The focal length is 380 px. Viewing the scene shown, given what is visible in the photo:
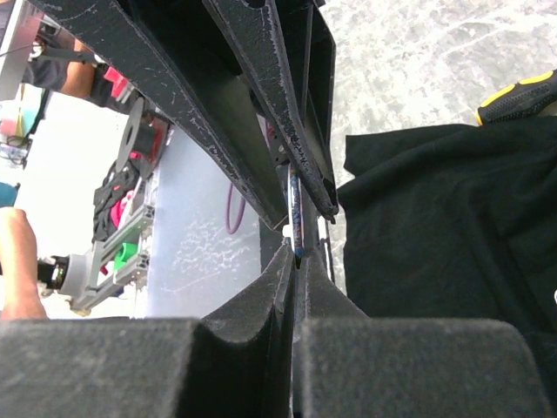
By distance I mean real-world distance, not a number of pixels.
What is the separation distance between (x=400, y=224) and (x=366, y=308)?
0.288 ft

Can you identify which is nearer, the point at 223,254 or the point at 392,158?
the point at 392,158

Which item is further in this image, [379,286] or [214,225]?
[214,225]

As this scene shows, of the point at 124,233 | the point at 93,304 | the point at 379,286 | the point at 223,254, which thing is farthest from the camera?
the point at 93,304

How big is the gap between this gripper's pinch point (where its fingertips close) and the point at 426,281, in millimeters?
210

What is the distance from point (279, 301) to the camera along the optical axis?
0.088 meters

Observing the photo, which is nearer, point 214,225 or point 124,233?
point 214,225

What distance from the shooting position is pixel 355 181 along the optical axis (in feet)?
1.259

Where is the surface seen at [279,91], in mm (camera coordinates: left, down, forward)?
(-1, -38, 121)

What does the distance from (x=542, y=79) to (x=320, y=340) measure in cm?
32.3

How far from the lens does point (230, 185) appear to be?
0.636 m

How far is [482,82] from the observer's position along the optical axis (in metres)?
0.328

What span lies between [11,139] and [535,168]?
2.978 m

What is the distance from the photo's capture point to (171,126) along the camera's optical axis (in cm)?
96.6

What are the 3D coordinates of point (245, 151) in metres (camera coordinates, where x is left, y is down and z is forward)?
(0.012, -0.021, 0.141)

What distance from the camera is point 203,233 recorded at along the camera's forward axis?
2.192 ft

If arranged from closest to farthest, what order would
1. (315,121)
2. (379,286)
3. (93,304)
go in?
(315,121)
(379,286)
(93,304)

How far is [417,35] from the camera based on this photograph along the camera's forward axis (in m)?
0.408

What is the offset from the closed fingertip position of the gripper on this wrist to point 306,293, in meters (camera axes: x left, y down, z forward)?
(0.001, 0.003, -0.056)

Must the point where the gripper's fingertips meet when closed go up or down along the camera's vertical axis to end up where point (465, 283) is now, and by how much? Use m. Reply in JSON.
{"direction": "down", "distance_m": 0.042}

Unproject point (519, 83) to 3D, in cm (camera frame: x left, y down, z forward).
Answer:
(-18.8, -9.8, 27.6)

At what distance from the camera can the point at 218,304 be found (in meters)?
0.572

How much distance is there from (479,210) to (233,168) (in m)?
0.223

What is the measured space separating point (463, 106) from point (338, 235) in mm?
183

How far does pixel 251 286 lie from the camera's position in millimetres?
100

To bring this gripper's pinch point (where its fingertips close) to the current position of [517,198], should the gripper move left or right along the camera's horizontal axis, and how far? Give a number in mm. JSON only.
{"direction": "right", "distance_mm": 167}

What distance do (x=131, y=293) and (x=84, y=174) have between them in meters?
1.076
